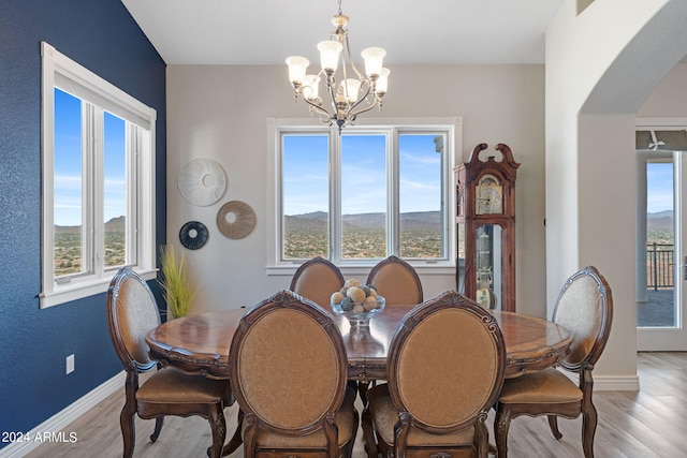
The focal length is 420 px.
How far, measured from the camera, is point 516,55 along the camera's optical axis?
3971 millimetres

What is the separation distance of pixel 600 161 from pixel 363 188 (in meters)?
2.05

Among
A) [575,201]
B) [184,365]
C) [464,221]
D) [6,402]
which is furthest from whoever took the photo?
[464,221]

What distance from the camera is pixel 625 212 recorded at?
10.4 ft

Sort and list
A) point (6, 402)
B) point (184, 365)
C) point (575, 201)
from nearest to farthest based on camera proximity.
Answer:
1. point (184, 365)
2. point (6, 402)
3. point (575, 201)

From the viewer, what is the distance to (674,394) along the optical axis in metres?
3.08

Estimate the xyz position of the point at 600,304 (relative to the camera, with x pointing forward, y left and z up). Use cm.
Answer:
(205, -126, -37)

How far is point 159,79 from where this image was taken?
4.01 meters

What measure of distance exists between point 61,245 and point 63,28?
4.60 feet

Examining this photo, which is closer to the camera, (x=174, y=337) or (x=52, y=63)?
(x=174, y=337)

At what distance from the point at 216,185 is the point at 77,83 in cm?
149

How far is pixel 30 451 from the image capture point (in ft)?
7.60

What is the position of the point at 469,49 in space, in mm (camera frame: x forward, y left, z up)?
(3912, -1172, 1666)

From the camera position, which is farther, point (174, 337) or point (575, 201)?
point (575, 201)

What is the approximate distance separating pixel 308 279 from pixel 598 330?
1.77 meters

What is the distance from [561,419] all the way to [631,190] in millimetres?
1750

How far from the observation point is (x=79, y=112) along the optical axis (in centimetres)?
302

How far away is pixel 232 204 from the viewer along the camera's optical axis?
13.5 ft

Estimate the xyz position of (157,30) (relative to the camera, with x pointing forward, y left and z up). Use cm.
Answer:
(369, 163, 174)

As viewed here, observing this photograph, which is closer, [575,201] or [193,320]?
[193,320]

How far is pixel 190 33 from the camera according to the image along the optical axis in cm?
372

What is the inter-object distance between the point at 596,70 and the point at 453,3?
4.06ft

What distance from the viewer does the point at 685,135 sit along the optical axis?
403 cm
